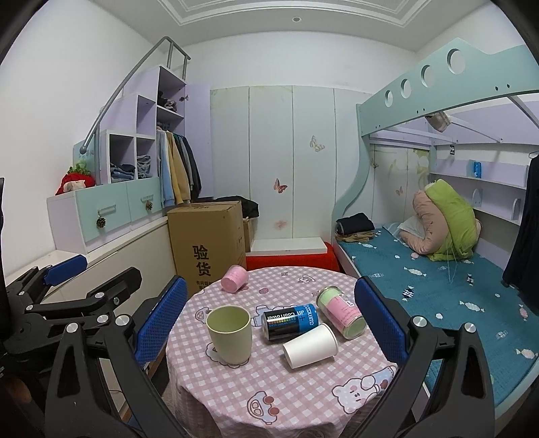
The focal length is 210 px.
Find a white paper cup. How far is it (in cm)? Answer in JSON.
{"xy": [315, 345], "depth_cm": 30.9}
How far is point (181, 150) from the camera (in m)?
1.53
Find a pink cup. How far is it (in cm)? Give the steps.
Pixel: (236, 276)
Opposite edges: (224, 289), (244, 268)
Span in pixels = sqrt((244 - 224)**2 + (289 - 268)**2) = 29 px
Real span ~ 8.7 cm
Depth = focal length * real span / span in pixels = 210 * 8.7 / 29 = 63.0 cm
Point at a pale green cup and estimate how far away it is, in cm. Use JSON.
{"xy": [229, 323], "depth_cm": 36.0}
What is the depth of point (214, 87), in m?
1.68
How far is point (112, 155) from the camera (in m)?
1.03
